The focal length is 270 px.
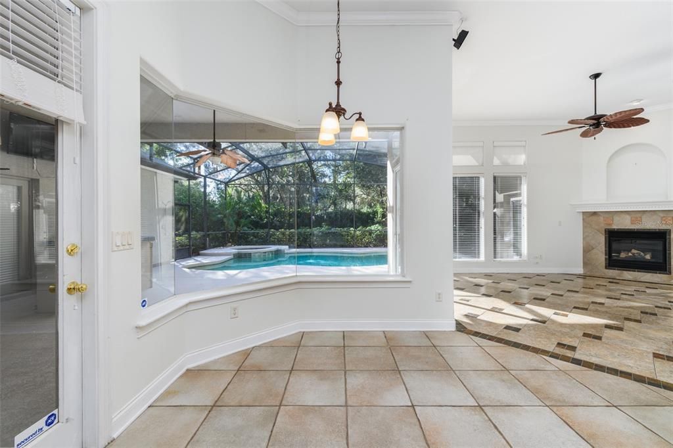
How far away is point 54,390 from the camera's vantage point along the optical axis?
57.7 inches

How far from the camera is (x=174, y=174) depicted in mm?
2398

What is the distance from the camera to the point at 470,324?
3.29 m

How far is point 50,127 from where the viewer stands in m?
1.45

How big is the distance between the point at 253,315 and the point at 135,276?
1.20m

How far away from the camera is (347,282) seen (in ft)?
10.2

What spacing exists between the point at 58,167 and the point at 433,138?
3161 millimetres

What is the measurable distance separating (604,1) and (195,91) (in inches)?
175

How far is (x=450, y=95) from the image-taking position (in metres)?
3.08

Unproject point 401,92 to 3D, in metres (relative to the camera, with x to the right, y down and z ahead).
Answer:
(0.75, -1.52, 3.08)

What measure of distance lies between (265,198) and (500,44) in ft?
12.4

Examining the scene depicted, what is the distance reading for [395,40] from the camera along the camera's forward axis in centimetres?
309

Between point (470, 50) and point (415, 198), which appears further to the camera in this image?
point (470, 50)

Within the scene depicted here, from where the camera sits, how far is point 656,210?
5566mm

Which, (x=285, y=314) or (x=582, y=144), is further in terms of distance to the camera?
(x=582, y=144)

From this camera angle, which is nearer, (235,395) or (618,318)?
(235,395)

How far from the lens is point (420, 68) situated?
3082 mm

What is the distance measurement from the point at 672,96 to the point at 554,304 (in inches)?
198

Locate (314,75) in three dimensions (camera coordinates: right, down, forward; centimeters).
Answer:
(-25, -171, 310)

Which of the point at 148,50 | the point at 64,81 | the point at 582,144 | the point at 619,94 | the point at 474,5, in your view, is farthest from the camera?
the point at 582,144

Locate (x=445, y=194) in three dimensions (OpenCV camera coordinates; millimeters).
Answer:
(1252, -337, 3088)

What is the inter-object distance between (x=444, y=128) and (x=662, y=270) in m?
6.40

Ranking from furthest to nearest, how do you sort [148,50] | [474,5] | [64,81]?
[474,5], [148,50], [64,81]
